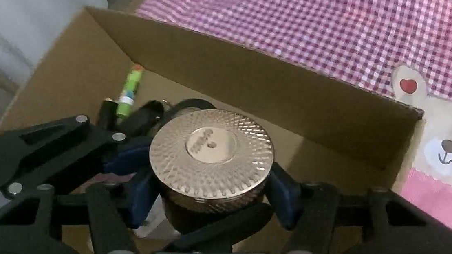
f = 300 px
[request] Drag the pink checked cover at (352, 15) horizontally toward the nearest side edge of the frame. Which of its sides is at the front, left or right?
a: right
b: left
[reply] a
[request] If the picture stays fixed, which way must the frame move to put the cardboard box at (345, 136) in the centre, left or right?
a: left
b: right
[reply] b
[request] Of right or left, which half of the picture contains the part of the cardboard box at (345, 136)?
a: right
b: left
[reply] a
